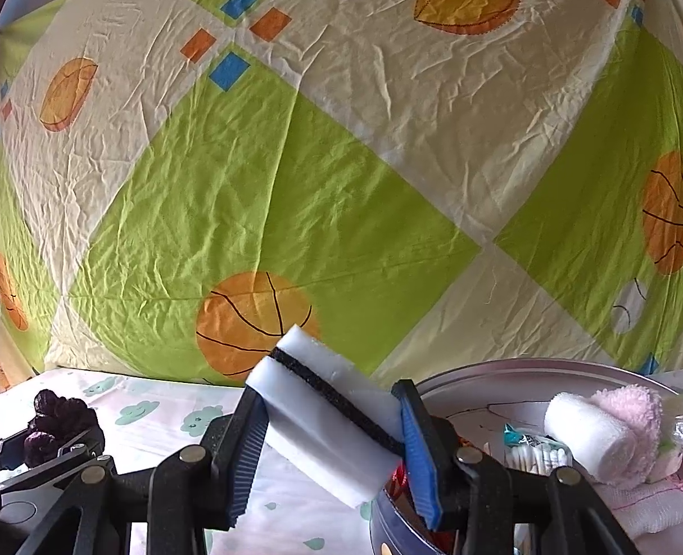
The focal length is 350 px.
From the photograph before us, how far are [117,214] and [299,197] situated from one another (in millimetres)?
239

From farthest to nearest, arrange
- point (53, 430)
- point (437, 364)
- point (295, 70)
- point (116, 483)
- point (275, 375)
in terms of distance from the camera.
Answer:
point (437, 364), point (295, 70), point (53, 430), point (275, 375), point (116, 483)

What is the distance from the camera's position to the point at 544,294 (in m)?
0.35

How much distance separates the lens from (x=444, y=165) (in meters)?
0.32

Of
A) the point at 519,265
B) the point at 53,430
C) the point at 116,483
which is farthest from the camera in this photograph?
the point at 519,265

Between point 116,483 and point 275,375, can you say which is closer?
point 116,483

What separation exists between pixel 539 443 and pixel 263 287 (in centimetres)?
29.2

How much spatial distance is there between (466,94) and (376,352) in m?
0.30

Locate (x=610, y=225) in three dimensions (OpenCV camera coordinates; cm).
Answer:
(32.5, -6.8, 32.0)

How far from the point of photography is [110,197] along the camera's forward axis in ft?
1.18

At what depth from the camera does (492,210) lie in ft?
1.05

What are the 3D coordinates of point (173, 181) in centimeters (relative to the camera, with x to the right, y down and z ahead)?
(-18.7, -11.0, 34.5)

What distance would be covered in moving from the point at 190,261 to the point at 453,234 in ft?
0.92

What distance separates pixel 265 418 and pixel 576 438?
0.18 meters

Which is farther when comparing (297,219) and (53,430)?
(297,219)

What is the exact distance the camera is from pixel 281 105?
12.62 inches

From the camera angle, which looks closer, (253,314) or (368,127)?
(368,127)

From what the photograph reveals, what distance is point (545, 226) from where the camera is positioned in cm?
32.9

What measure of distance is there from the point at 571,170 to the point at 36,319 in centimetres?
83.0

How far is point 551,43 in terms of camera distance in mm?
276

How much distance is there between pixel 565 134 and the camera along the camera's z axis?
29.3 cm

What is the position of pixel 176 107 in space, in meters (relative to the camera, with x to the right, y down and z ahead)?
(-0.188, -0.200, 0.332)

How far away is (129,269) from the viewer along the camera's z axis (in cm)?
37.1
